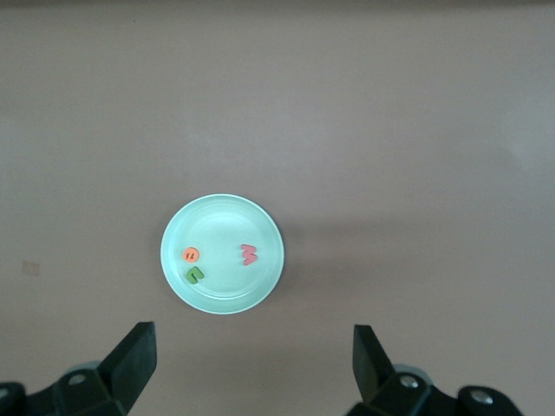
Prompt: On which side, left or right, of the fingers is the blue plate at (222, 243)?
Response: left

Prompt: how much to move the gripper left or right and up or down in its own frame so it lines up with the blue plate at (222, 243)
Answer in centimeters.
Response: 8.1 cm to the left, 4.2 cm down

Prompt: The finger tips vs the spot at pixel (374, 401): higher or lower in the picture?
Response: higher

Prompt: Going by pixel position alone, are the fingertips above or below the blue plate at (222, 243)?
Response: below

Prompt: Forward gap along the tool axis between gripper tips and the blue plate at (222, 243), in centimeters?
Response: 39.4 cm

